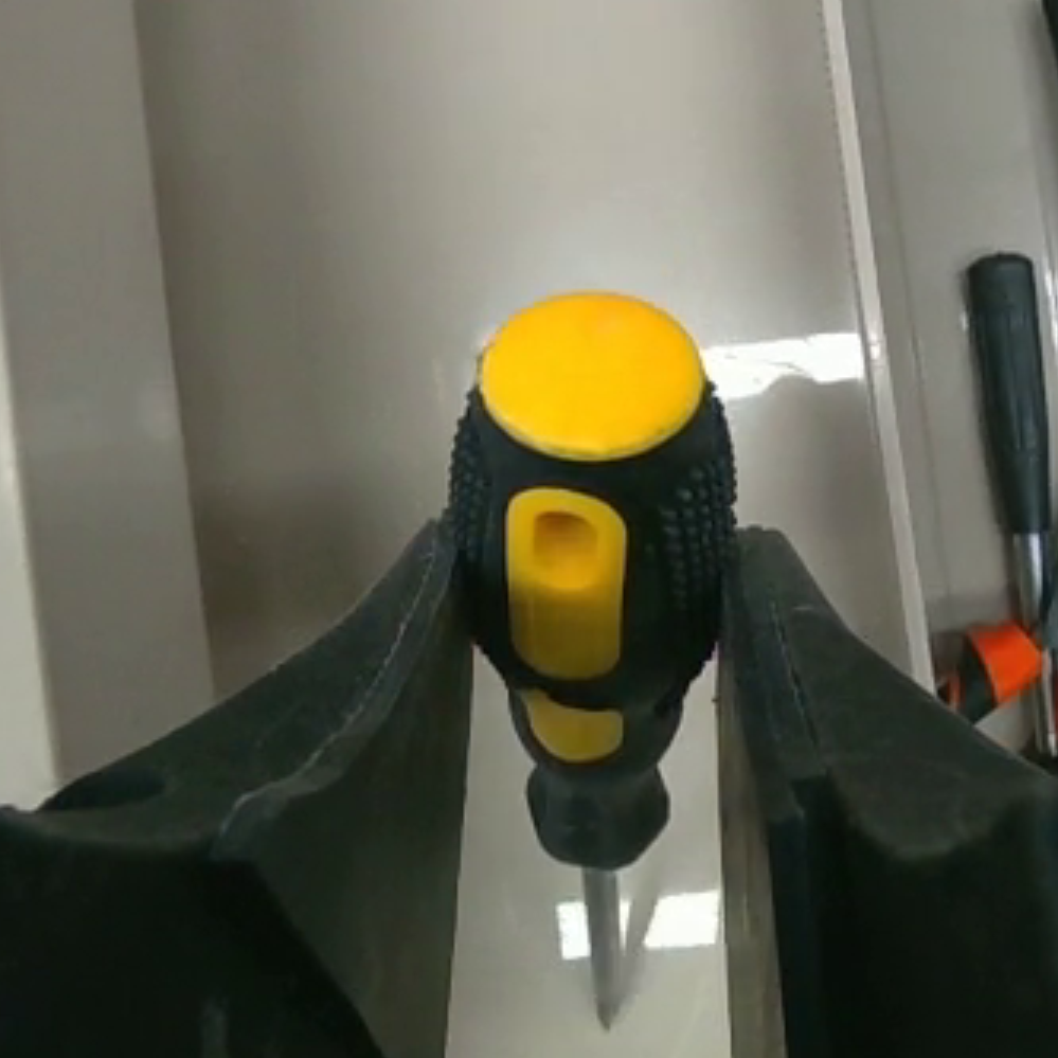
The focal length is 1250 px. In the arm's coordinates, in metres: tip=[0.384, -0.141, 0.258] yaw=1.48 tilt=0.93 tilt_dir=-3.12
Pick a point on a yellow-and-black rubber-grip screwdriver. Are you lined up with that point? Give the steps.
Yellow-and-black rubber-grip screwdriver: pixel (589, 386)
Going straight down, the gripper lands at: (616, 556)
Offset right in the picture ~ 0.004 m
Offset up in the picture ~ 0.018 m
Picture right, in the arm's axes = (cos(yaw), sin(yaw)) = (cos(1.48), sin(1.48)) = (0.091, 0.996)
Picture up, in the arm's axes = (-sin(yaw), cos(yaw)) = (-0.996, 0.091)
Move = offset right * picture right + offset up * picture up = 0.004 * (0.091, 0.996) + 0.018 * (-0.996, 0.091) = (-0.018, 0.006) m
Goal = tip + move = (0.384, -0.141) + (-0.018, 0.006) = (0.366, -0.135) m
Distance to move = sqrt((-0.018)**2 + 0.006**2) = 0.019 m
Lined up (within 0.02 m)? 0.019 < 0.02, so yes
